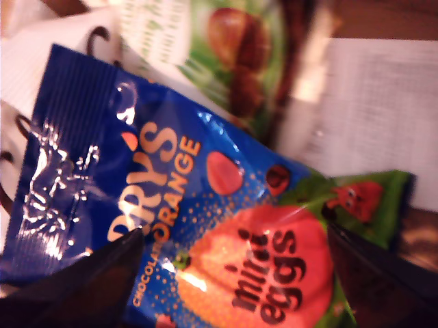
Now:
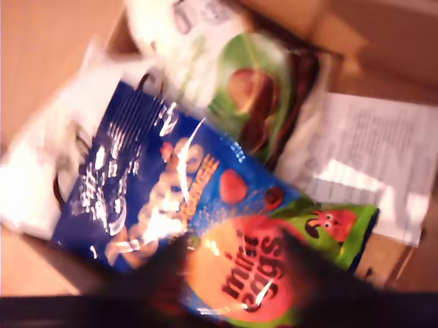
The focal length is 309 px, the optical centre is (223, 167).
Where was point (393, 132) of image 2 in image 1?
[419, 80]
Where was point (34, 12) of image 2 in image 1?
out of view
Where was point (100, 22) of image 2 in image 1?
out of view
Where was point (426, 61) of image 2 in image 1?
out of view
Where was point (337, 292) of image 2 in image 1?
on the gripper
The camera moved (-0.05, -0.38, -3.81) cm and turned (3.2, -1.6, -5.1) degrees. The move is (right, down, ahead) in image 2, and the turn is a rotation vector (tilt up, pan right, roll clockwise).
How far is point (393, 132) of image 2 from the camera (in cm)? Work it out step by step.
In image 1: (419, 80)
Lens distortion: small
With the camera's turn undone = (419, 80) rotated by (-3.2, 1.6, 5.1) degrees = (435, 115)
Parallax in x = 435 − 393 = 42 px
Pixels from centre = 435 − 223 = 212 px
Depth = (focal length × move right − pixels from centre × move ahead) ÷ parallax = (309 × (-0.05) − 212 × (-3.81)) ÷ 42 = (-15.45 − (-807.72)) ÷ 42 = 792.27 ÷ 42 = 18.9 cm
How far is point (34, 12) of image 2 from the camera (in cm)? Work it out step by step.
In image 1: out of view, so can't triangulate
Depth ≈ 23.9 cm
